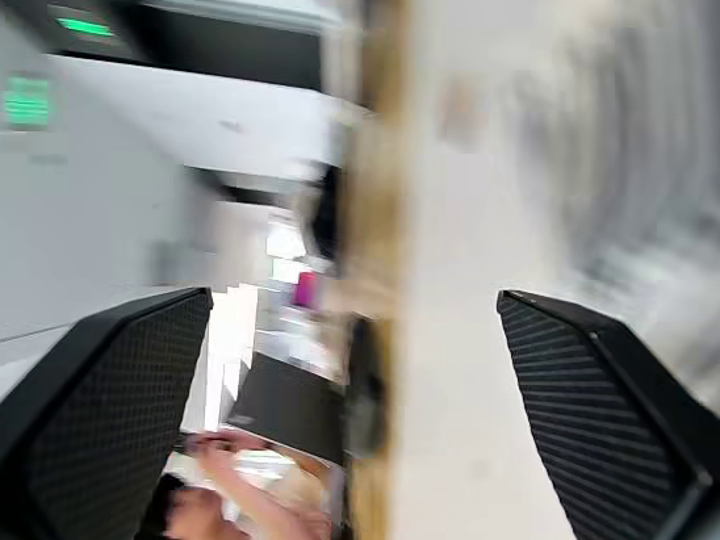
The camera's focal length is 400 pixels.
In terms of distance to the camera, which is greater: pixel (549, 440) or pixel (699, 107)? Tell me briefly.

Pixel (699, 107) is the more distant one.

Roughly how far is pixel (584, 339) from pixel (233, 457) in the actual scene? Roughly is fine. Tell me briefly.

I get 101 centimeters.

Depth to pixel (233, 457), please. Roughly is fine. Tell me briefly.

Pixel (233, 457) sits about 92 centimeters away.

What is the distance between the camera and pixel (648, 356)? Roughly is fine. Tell me briefly.

6 centimeters or so.

Distance of pixel (710, 371) from the lens? Roughly is fine. Tell me briefly.

The depth is 10 centimeters.

